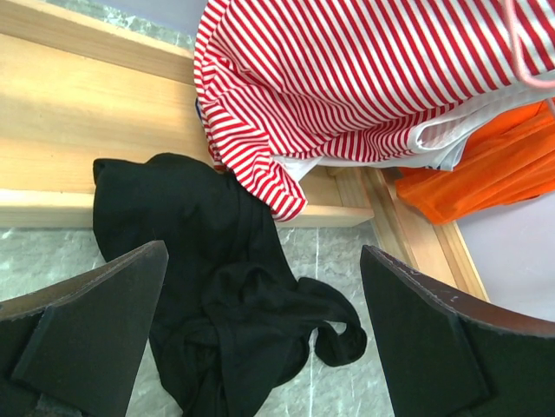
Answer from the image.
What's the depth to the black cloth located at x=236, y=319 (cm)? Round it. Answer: 36 cm.
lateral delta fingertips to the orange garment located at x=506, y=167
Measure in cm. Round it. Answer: 29 cm right.
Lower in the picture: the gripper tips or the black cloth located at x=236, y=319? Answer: The black cloth located at x=236, y=319.
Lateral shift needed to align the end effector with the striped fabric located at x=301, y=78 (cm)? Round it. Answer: 3 cm right.
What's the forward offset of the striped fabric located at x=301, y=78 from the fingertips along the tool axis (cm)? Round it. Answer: 26 cm.
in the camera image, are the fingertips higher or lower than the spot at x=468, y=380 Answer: Higher.
